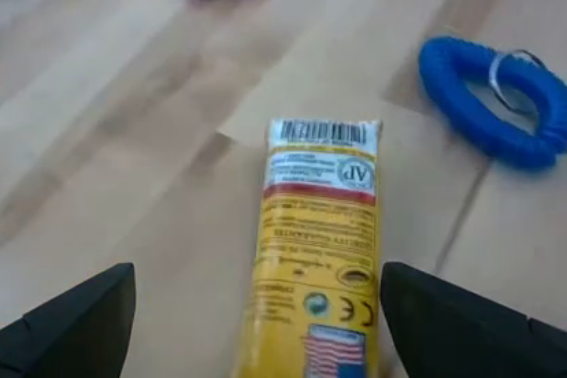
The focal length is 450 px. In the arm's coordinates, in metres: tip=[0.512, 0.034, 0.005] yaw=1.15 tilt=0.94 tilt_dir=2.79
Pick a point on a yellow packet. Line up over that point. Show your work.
Yellow packet: at (318, 292)
Spot straight below the gripper: (261, 279)
Gap right in the picture ≈ 0.013 m
Gap up in the picture ≈ -0.004 m
Picture right, in the arm's axes = (cos(yaw), sin(yaw)) = (cos(1.15), sin(1.15)) = (0.408, 0.913)
Picture up, in the arm's axes = (-sin(yaw), cos(yaw)) = (-0.913, 0.408)
Move = gap right × picture right + gap up × picture up = 0.013 × (0.408, 0.913) + (-0.004) × (-0.913, 0.408) = (0.009, 0.010) m
New position = tip + move = (0.512, 0.034) + (0.009, 0.010) = (0.521, 0.044) m
Distance to move = √(0.009² + 0.010²) = 0.013 m
Lined up before the move (within 0.02 m)? 0.013 < 0.02, so yes
